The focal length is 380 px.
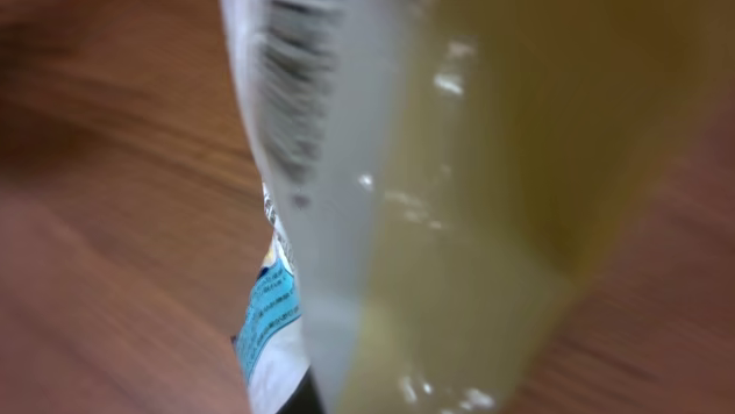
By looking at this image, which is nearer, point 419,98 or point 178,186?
point 419,98

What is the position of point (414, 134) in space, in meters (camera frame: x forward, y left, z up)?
(0.237, -0.030, 0.046)

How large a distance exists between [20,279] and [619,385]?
43.3cm

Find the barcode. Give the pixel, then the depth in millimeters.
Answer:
(290, 97), 254 millimeters

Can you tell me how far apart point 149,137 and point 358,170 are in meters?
0.163

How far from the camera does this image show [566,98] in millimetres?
218

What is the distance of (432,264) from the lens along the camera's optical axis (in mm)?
235

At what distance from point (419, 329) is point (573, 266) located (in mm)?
98

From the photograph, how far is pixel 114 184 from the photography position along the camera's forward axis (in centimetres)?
28.3

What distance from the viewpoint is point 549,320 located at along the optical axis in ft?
0.718

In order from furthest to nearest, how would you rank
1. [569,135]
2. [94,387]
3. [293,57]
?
[94,387] → [293,57] → [569,135]

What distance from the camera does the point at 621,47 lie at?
212 millimetres

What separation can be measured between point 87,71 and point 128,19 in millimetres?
53

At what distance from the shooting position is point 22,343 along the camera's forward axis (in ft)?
0.976

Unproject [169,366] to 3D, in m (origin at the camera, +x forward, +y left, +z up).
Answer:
(0.269, 0.143, -0.116)

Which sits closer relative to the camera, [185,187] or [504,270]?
[504,270]

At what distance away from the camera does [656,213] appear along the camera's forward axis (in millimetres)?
209

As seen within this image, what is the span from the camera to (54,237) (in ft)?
0.964
